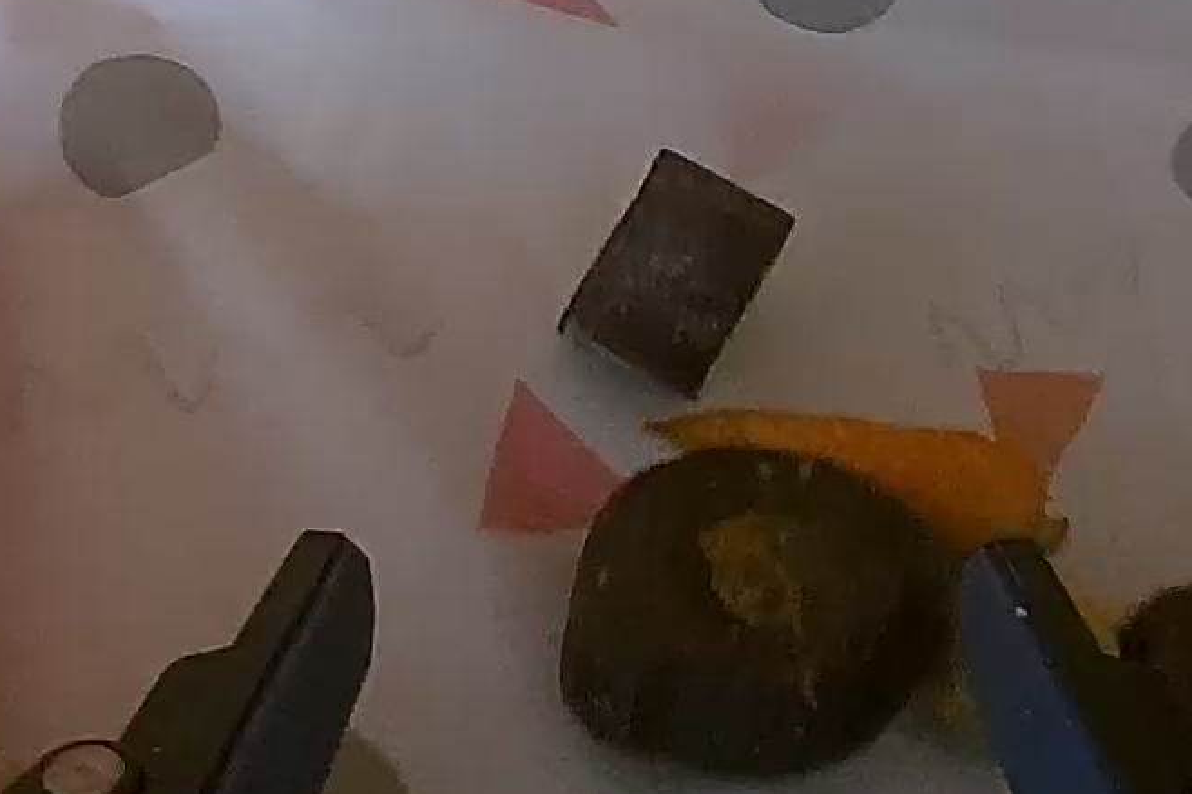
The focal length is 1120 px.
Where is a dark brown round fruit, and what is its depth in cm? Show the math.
Position in the image: (758, 606)
Edges: (577, 569), (938, 660)
Size in pixels = sqrt((938 - 577)**2 + (660 - 569)**2) = 372 px
Real size ~ 4.6 cm
Distance = focal length * real size / size in pixels = 1120 * 4.6 / 372 = 13.8 cm
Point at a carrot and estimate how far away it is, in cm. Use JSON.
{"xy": [979, 492], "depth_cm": 15.0}
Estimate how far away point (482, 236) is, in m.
0.178
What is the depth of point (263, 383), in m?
0.156
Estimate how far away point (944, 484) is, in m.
0.149
